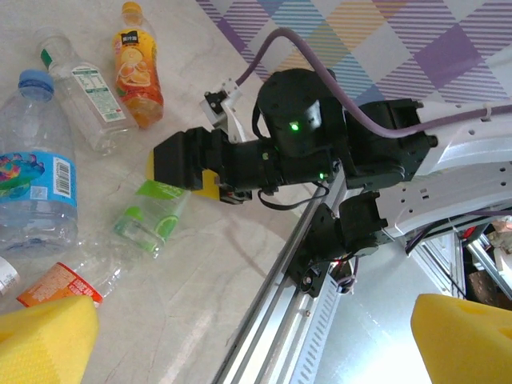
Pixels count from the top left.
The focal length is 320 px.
Was the camera aimed too far left to have the orange-labelled bottle at pixel (134, 43) centred? Answer: no
In the camera image, if the gripper moves a little to the right, is it moving toward or away from the white-capped plastic bottle at pixel (94, 110)? Answer: away from
If the white-capped plastic bottle at pixel (94, 110) must end up exactly halfway across the photo, which way does it travel, right or left? Answer: right
